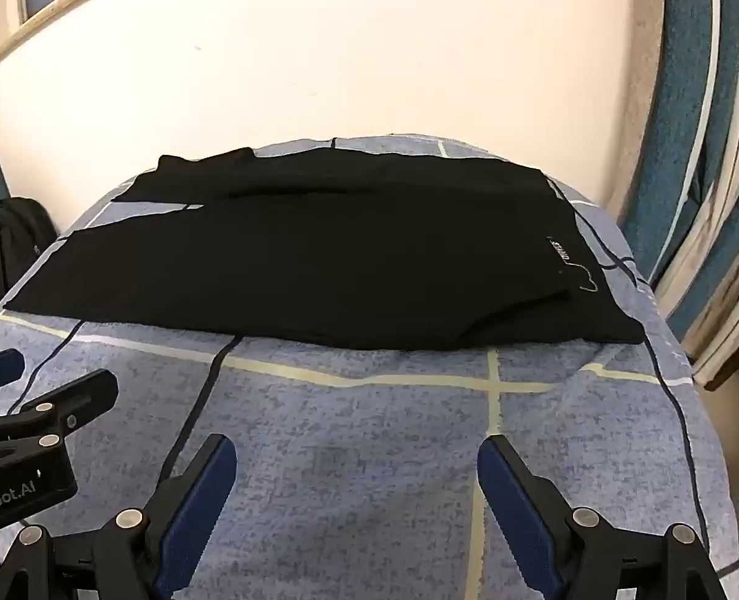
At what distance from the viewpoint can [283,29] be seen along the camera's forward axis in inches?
21.60

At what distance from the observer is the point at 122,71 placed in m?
0.593

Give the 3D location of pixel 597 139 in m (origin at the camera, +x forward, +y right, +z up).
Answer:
(0.589, 0.437, 0.321)

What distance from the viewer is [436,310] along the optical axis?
0.826 ft

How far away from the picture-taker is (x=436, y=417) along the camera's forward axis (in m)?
0.199

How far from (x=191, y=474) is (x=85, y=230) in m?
0.479

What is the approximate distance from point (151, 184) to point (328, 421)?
1.532ft

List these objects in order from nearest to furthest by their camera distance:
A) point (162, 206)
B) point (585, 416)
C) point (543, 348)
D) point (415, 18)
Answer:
1. point (585, 416)
2. point (543, 348)
3. point (162, 206)
4. point (415, 18)

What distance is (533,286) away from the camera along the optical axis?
0.270 m

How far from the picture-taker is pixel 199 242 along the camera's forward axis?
0.333m

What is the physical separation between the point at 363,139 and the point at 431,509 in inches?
20.20

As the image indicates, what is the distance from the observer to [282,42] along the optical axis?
22.31 inches

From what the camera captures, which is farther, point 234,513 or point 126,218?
point 126,218

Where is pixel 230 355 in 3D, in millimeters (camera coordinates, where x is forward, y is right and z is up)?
(233, -90, -35)

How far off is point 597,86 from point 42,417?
32.00 inches

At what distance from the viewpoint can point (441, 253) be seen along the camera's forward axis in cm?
30.1

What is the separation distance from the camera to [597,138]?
588 mm

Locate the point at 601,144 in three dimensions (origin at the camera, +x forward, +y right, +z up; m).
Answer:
(0.592, 0.447, 0.313)

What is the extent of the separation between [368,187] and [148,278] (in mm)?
235

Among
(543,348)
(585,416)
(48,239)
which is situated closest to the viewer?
(585,416)

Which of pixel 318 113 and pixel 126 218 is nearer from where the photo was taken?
pixel 126 218

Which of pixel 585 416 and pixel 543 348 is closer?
pixel 585 416

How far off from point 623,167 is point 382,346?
58.0 centimetres
